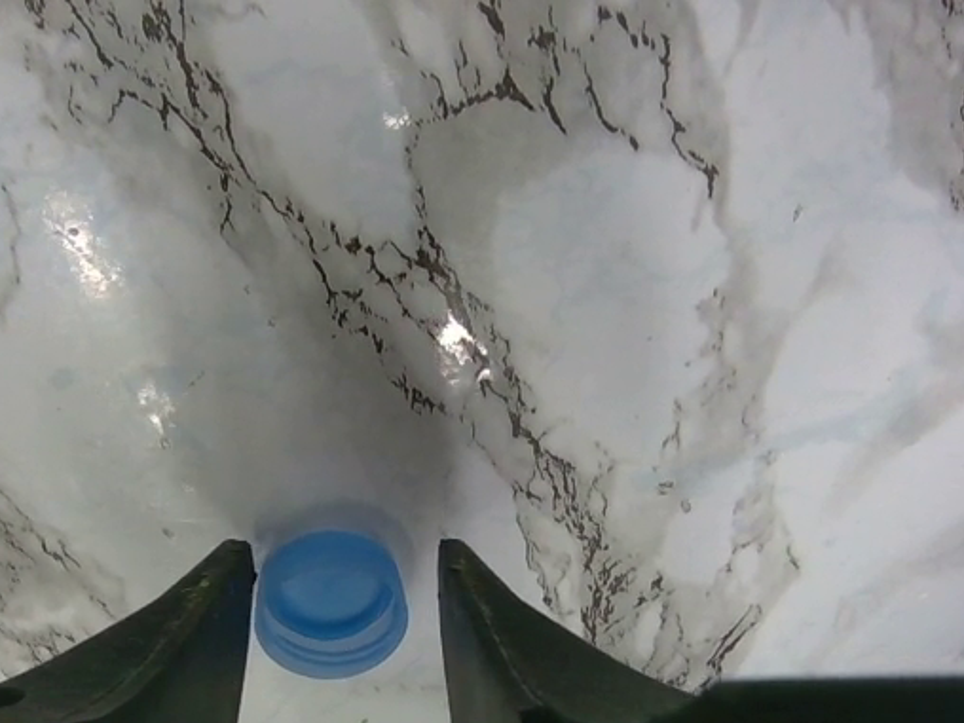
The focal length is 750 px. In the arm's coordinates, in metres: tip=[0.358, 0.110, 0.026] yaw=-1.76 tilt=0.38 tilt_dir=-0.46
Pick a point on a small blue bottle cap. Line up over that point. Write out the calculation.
Small blue bottle cap: at (333, 598)
Spot straight below the gripper: (339, 526)
Offset right in the image ≈ -0.002 m
Offset up in the image ≈ -0.017 m
Image right, in the arm's axes = (cos(yaw), sin(yaw)) = (cos(-1.76), sin(-1.76)) = (-0.188, -0.982)
Image up, in the arm's axes = (-sin(yaw), cos(yaw)) = (0.982, -0.188)
Move = offset right × image right + offset up × image up = -0.002 × (-0.188, -0.982) + (-0.017) × (0.982, -0.188) = (-0.016, 0.005) m
New position = tip + move = (0.358, 0.110) + (-0.016, 0.005) = (0.342, 0.115) m
Length of the move = √((-0.016)² + 0.005²) = 0.017 m
Lined up to begin with (within 0.02 m)? 0.017 < 0.02, so yes
